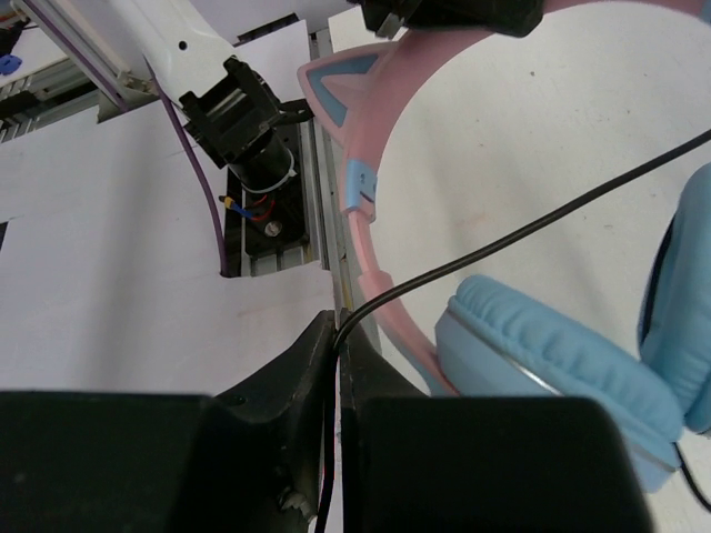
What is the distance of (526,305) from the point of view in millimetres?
139

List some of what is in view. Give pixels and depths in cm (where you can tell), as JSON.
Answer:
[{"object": "ear cup", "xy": [556, 355], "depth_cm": 12.6}, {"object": "thin black cable", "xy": [523, 231]}]

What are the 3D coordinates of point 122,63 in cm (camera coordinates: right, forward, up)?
(-35.9, 66.2, 32.3)

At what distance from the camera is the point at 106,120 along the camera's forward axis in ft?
2.284

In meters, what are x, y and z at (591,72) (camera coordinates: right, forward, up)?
(0.234, 0.427, 0.199)

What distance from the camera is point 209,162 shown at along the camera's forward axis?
561mm

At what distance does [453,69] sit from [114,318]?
1.555ft

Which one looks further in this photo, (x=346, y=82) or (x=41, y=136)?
(x=41, y=136)

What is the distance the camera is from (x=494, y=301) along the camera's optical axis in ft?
0.469

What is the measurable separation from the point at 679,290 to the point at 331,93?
0.516 feet

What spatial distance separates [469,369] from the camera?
0.141 m

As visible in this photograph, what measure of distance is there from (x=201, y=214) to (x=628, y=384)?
0.486 meters

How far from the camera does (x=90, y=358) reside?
467mm

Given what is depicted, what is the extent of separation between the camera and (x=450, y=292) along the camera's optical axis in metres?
0.367

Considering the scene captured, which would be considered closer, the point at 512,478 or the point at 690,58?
the point at 512,478

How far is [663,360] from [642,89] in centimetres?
37.2

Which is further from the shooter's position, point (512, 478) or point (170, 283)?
point (170, 283)

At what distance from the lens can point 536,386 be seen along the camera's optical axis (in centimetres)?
12.5
